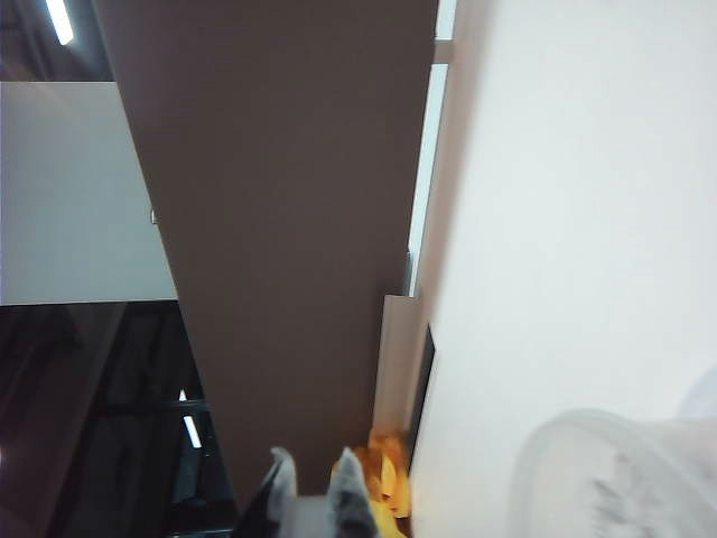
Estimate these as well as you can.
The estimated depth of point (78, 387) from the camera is 148 inches.
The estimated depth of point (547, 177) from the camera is 13 inches.
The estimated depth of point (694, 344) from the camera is 8 inches.
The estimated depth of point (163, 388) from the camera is 206 inches.
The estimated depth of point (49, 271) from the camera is 92 inches.
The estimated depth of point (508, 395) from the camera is 17 inches.
